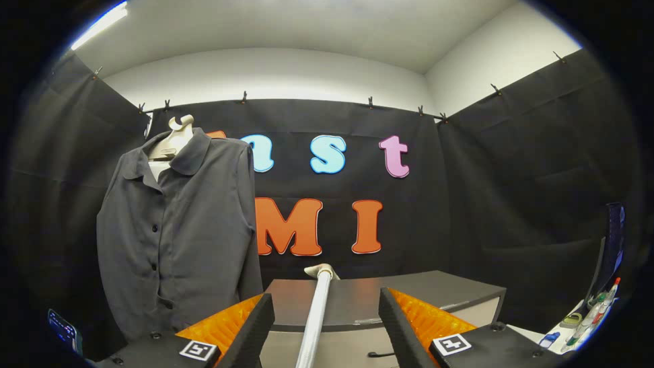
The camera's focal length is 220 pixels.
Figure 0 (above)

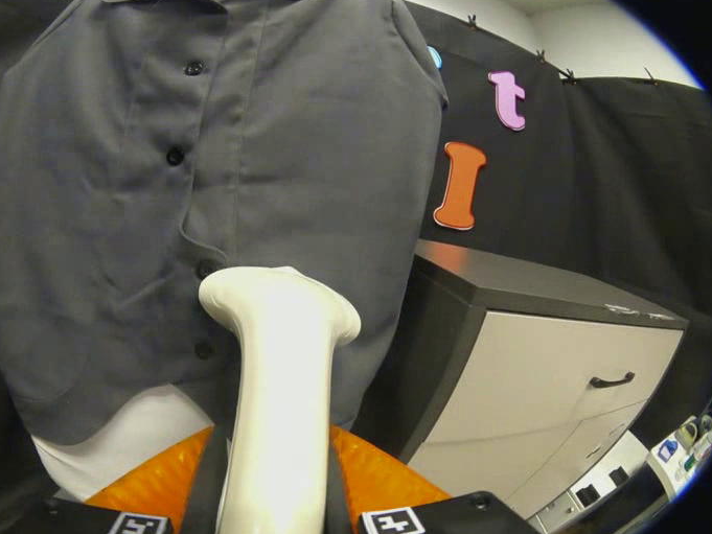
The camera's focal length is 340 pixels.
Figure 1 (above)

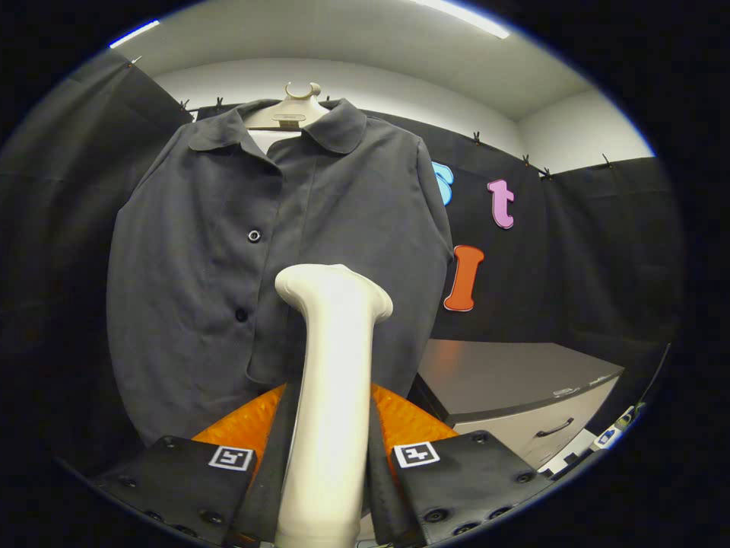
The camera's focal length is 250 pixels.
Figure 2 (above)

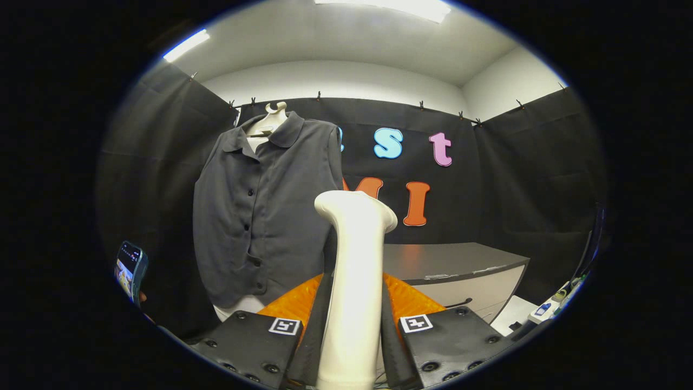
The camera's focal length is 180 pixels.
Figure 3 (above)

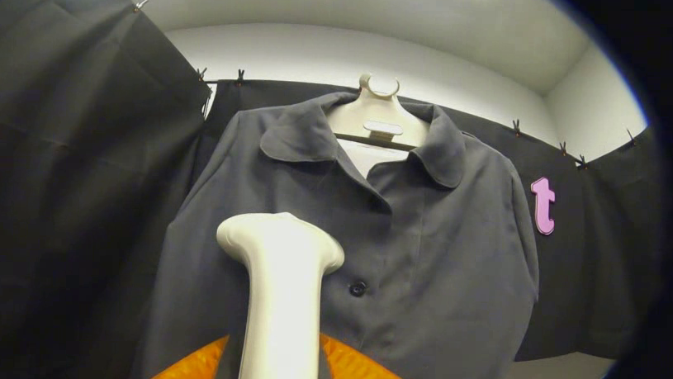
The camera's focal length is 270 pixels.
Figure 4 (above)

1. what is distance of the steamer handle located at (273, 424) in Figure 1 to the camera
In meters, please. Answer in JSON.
{"result_m": 0.102}
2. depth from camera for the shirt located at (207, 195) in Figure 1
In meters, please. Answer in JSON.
{"result_m": 0.257}
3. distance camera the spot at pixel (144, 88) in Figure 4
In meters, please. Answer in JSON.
{"result_m": 0.736}
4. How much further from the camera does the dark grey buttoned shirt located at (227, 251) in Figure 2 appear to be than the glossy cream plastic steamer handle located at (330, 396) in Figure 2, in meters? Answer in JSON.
{"result_m": 0.156}
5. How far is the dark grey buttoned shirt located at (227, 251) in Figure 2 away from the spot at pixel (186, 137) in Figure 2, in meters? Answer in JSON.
{"result_m": 0.254}
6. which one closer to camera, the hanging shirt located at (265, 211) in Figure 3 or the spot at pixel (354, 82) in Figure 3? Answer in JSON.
{"result": "hanging shirt located at (265, 211) in Figure 3"}
